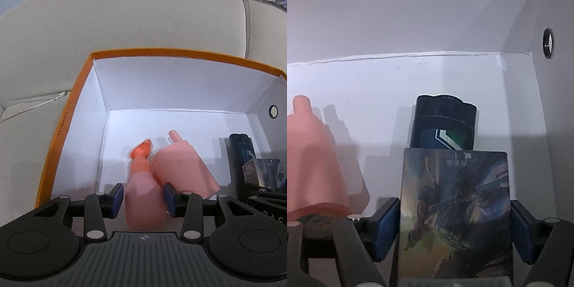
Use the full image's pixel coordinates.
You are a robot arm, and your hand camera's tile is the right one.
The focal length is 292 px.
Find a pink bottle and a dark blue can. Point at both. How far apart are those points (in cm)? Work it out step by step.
Pink bottle: at (300, 163), depth ≈ 15.9 cm
Dark blue can: at (442, 123), depth ≈ 18.7 cm
Gap across the image ≈ 9.0 cm
Depth gap = 18.7 - 15.9 = 2.8 cm
Total distance = sqrt(gap across the image^2 + depth gap^2) = sqrt(9.0^2 + 2.8^2) = 9.4 cm
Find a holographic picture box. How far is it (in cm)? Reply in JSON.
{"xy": [456, 209], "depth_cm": 12.4}
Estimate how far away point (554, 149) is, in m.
0.197
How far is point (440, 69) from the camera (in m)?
0.249
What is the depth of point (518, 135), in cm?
21.9
